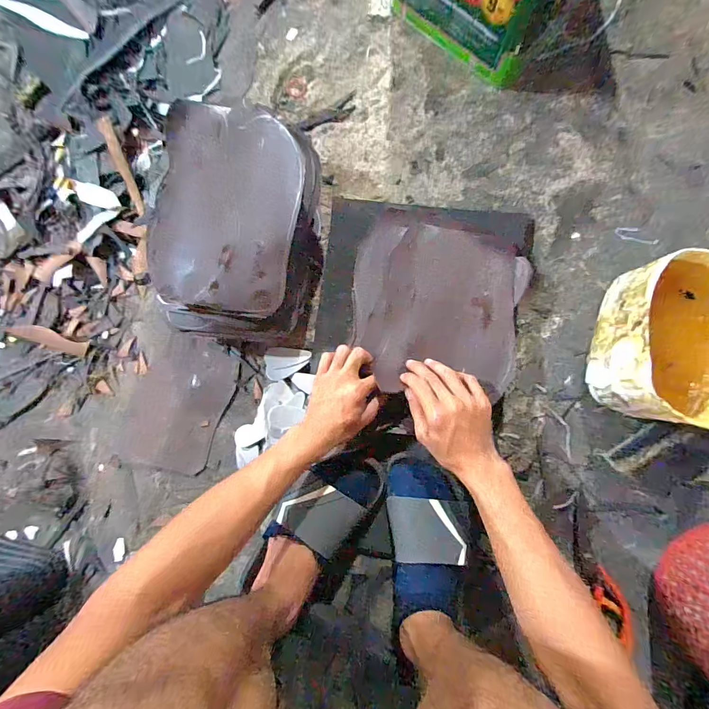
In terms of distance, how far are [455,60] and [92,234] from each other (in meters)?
0.66

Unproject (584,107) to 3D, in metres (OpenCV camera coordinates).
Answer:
(0.347, -0.373, 0.543)

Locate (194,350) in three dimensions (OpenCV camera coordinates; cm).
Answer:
(-25.1, -0.6, 56.3)

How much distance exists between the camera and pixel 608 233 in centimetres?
53.4

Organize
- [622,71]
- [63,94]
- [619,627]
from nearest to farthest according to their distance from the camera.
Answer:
[619,627]
[622,71]
[63,94]

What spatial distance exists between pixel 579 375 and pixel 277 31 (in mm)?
708

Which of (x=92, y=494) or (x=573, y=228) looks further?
(x=92, y=494)

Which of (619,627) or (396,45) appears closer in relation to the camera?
(619,627)

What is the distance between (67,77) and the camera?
0.61 m

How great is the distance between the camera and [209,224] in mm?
450

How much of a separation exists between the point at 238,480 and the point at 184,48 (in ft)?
2.26

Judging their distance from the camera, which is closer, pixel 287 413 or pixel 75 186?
pixel 287 413

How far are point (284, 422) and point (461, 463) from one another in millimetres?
246

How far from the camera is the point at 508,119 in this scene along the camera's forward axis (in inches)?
21.77

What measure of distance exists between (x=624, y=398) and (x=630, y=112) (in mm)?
438

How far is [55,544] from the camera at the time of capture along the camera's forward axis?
609 mm

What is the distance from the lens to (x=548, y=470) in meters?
0.51

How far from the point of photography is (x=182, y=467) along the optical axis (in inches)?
21.85

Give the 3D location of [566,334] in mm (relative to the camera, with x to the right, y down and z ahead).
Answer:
(308, -29, 523)

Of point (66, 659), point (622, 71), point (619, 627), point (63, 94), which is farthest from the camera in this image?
point (63, 94)

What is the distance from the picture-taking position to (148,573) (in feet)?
1.01

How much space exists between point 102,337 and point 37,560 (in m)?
0.37

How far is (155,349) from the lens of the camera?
59.1 centimetres
